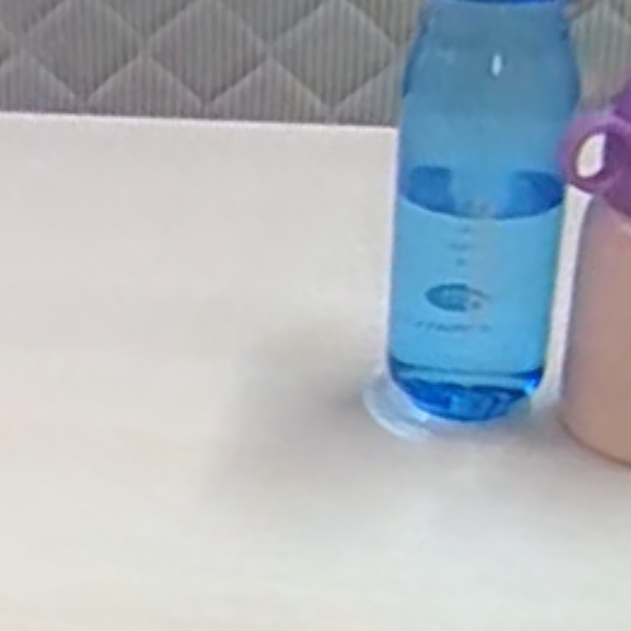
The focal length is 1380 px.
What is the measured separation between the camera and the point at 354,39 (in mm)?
1709

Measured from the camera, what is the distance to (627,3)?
1678 millimetres

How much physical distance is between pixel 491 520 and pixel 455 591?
0.047 metres

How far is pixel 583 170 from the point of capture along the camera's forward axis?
528 millimetres

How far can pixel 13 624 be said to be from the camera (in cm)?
45.5

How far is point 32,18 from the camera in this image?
5.677 ft

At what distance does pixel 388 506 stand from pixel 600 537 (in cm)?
8.1

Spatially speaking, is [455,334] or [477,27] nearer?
[477,27]

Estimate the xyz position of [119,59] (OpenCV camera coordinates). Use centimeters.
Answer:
(-24.5, -31.8, 174.4)

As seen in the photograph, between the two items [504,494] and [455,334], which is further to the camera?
[455,334]

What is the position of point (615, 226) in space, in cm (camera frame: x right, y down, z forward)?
(11.1, -3.2, 52.4)

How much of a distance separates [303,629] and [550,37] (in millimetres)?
226

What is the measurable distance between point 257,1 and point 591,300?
1.242 metres

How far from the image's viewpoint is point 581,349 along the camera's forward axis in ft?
1.852

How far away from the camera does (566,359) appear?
57.4 centimetres

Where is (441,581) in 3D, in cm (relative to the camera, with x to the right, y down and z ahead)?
(4.5, 9.4, 48.4)

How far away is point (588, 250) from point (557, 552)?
4.66 inches

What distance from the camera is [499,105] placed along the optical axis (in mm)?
527

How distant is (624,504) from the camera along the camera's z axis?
0.528m

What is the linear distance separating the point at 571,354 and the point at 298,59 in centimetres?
121.2
